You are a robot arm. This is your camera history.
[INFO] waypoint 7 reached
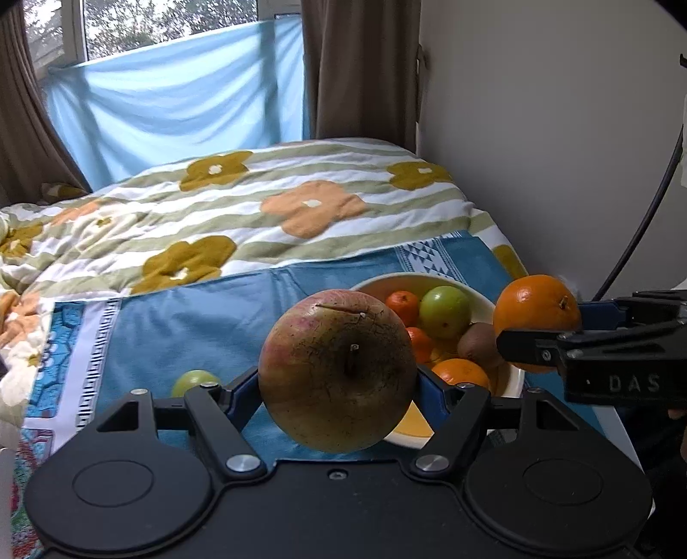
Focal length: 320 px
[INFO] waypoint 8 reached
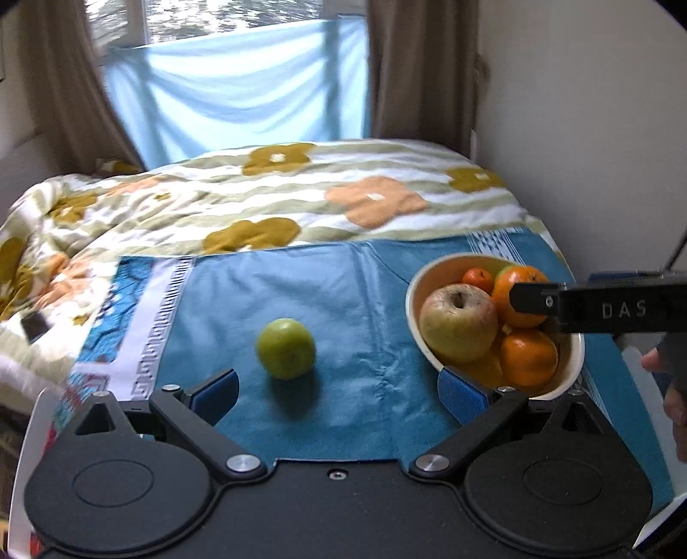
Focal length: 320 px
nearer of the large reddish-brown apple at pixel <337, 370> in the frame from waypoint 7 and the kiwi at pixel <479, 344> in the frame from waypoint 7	The large reddish-brown apple.
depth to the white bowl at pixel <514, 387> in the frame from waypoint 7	25.7 centimetres.
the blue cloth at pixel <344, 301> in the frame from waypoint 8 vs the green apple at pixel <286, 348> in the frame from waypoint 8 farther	The blue cloth.
